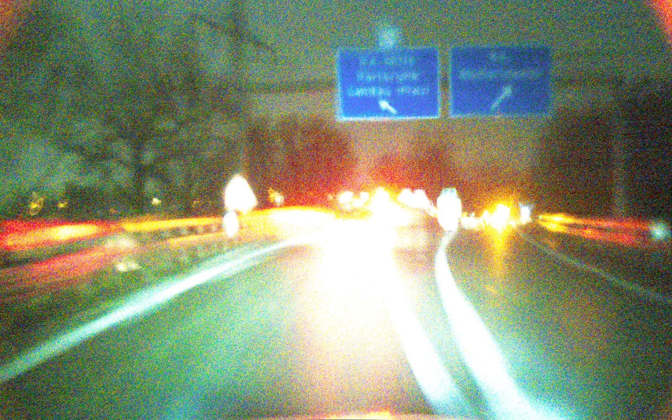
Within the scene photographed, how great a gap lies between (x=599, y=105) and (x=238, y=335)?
71.6 feet

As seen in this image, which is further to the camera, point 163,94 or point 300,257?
point 163,94

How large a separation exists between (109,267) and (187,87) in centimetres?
1363

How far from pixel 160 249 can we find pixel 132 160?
19512 mm

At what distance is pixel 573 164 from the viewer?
24.4 m

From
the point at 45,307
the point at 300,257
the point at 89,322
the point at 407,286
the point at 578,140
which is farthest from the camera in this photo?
the point at 578,140

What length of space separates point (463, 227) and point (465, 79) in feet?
95.0

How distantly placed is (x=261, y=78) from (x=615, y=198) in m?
16.5

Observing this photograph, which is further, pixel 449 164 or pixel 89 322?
pixel 449 164

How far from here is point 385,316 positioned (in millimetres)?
8276

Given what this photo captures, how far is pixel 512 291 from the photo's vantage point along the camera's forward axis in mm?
11040

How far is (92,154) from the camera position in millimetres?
22449

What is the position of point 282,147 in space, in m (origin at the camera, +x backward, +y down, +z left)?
(-25.00, -2.51, 2.62)

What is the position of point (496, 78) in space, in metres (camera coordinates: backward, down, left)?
(-24.62, -5.33, -6.77)

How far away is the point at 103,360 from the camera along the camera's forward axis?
5724mm

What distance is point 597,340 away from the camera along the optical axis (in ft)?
22.9

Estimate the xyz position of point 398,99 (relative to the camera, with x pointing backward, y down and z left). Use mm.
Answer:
(-24691, -4442, -2491)

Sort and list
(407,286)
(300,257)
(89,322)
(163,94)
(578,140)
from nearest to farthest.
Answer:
1. (89,322)
2. (407,286)
3. (300,257)
4. (163,94)
5. (578,140)

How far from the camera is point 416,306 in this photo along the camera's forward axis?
893 centimetres

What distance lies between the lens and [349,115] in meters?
24.7

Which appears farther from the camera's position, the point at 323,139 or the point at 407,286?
the point at 323,139

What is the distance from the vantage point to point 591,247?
23768 mm

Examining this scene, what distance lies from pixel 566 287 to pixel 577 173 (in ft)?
46.7
